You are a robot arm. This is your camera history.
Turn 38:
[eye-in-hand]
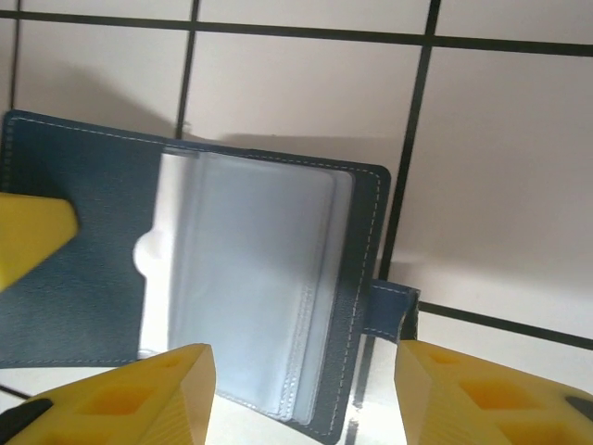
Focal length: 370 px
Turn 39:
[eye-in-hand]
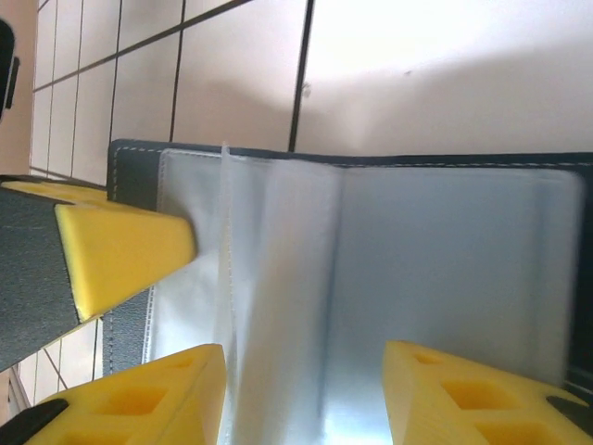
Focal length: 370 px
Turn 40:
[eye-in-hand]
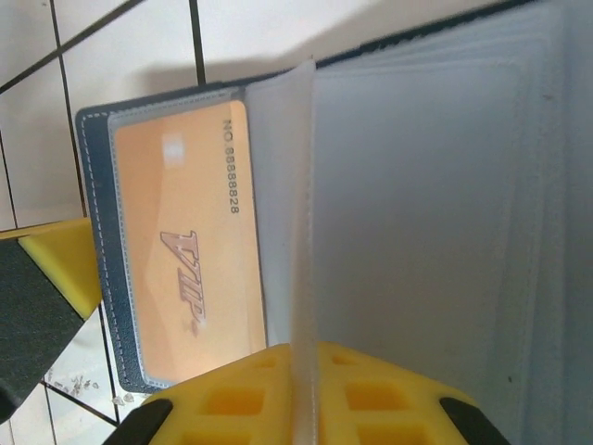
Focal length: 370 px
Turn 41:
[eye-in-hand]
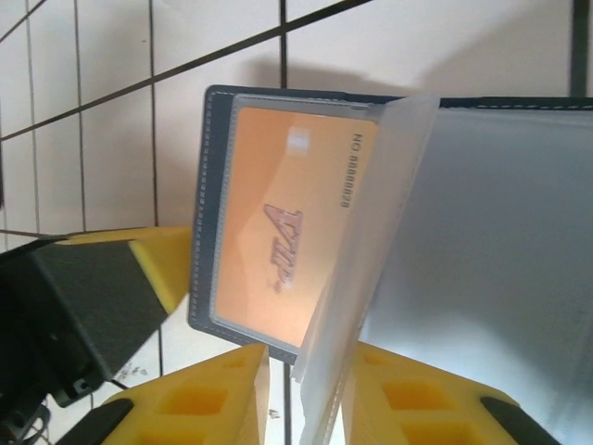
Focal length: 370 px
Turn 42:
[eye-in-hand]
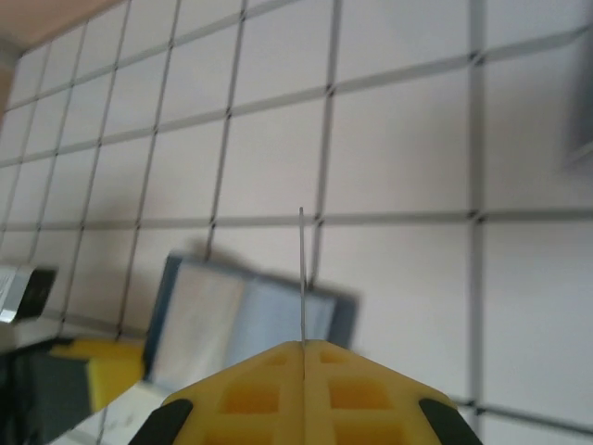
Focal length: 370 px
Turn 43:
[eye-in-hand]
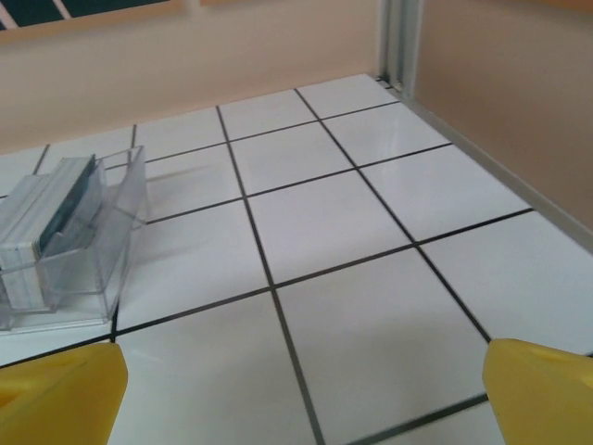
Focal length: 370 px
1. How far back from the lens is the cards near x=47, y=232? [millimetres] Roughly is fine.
204
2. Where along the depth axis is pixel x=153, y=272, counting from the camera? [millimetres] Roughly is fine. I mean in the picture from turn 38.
166
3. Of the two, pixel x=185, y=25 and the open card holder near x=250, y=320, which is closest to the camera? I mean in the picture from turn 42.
open card holder near x=250, y=320
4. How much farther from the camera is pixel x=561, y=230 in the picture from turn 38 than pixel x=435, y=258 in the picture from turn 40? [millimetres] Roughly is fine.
40
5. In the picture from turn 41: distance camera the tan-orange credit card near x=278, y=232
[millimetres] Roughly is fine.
137
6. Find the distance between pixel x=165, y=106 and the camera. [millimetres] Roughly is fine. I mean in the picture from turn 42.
373
